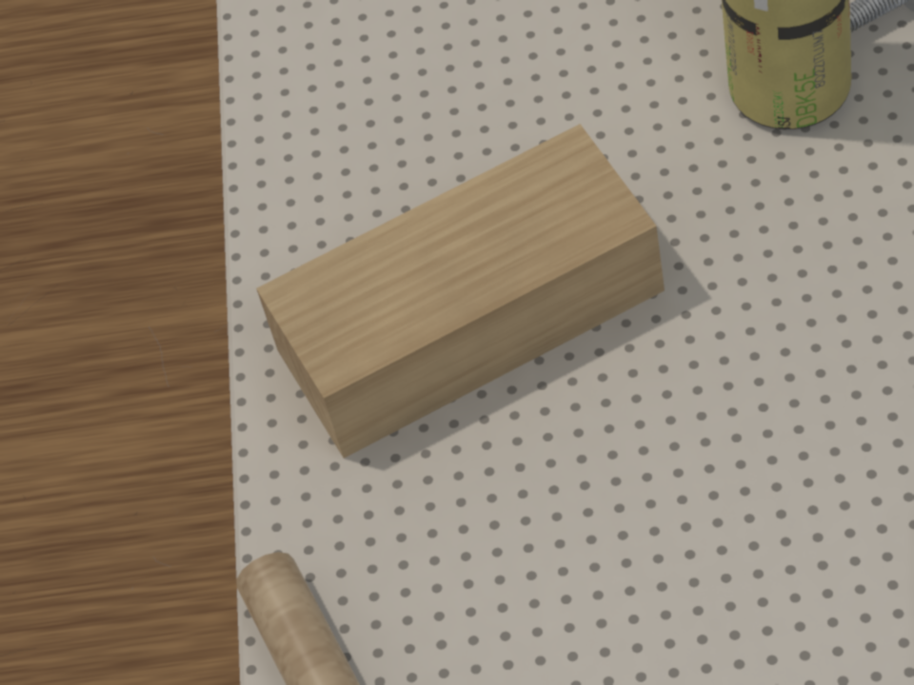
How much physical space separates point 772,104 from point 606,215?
103 millimetres

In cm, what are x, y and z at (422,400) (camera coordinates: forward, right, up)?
(109.8, -1.4, -2.3)

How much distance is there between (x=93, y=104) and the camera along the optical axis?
2.181 m

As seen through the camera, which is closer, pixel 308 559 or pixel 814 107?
pixel 308 559

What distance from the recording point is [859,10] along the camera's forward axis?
3.850 ft

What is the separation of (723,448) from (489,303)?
11.0cm

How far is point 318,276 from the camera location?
109.7 centimetres

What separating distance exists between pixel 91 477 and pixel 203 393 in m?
0.104

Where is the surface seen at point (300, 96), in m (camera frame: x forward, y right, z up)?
(1.211, -0.070, 0.110)

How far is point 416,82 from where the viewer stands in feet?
3.958

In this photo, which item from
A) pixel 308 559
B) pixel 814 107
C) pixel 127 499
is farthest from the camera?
pixel 127 499

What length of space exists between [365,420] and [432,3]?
23.6cm

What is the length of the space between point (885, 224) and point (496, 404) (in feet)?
0.595

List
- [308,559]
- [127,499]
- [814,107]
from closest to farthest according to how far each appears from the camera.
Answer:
[308,559] → [814,107] → [127,499]

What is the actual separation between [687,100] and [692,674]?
0.279m

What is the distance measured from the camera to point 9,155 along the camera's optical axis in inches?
85.15

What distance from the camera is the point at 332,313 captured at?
3.561 ft

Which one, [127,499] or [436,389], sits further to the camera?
[127,499]

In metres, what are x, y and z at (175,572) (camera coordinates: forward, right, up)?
(1.926, -0.201, -0.164)

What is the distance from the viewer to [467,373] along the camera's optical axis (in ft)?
3.608

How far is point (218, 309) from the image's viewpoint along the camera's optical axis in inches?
80.71

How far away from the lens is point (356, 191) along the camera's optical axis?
3.860ft
